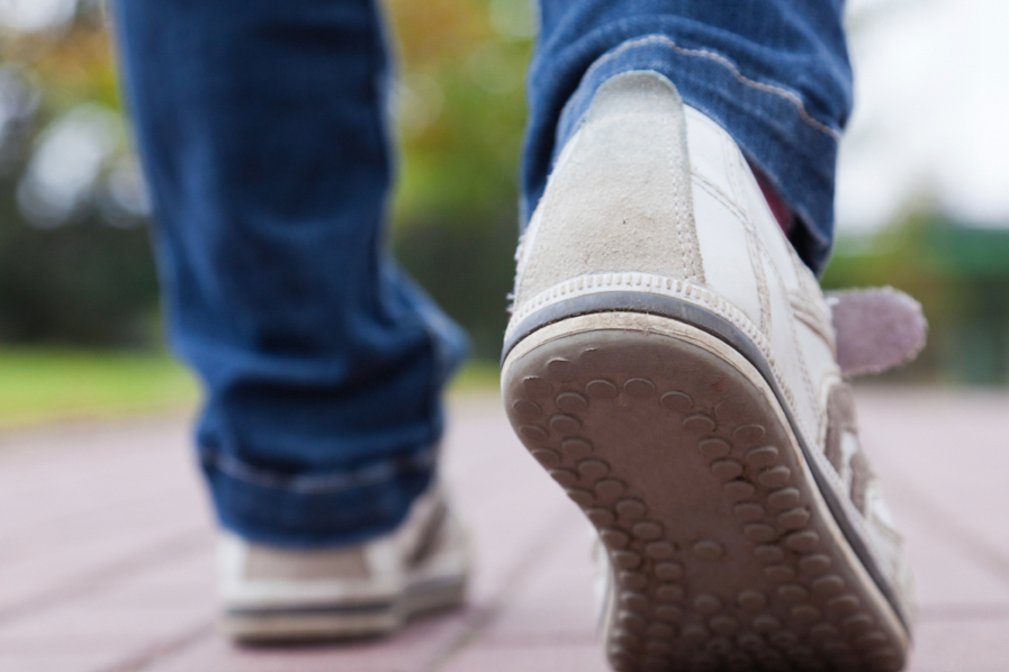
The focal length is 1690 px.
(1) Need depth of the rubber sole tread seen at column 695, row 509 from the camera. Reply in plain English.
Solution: The estimated depth of the rubber sole tread seen at column 695, row 509 from the camera is 0.548 m.
